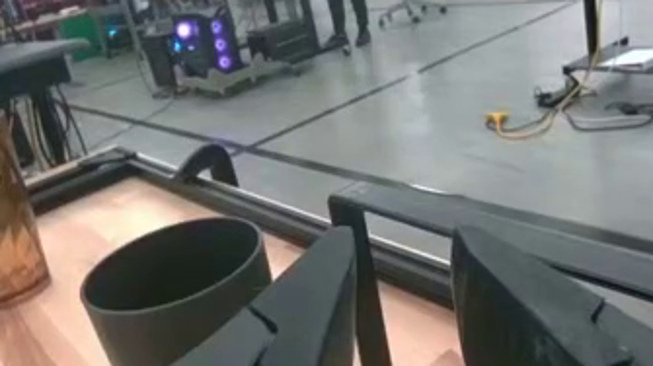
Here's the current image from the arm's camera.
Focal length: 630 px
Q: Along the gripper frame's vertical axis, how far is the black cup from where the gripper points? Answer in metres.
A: I'd say 0.11 metres down.
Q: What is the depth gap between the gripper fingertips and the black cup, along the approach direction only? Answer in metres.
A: The black cup: 0.17 metres.
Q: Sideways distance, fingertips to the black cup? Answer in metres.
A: Just about 0.08 metres left.
